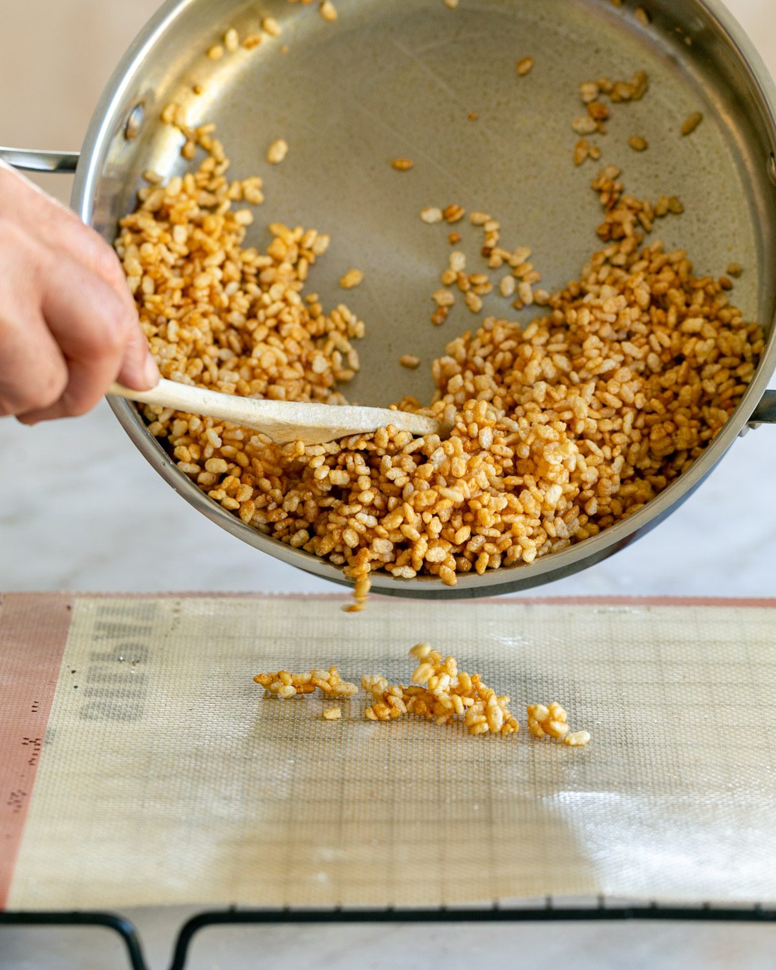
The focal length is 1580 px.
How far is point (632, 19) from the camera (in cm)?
72.8
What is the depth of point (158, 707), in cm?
68.9
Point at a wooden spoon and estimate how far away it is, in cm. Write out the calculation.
Pixel: (282, 413)
Endpoints: (110, 393), (448, 431)
Apparent size = √((448 − 110)² + (431 − 393)²) = 340 px
Physical size ≈ 14.0 cm
Distance = focal length × physical size / apparent size = 1580 × 14.0 / 340 = 65.1 cm
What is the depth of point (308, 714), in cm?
68.7
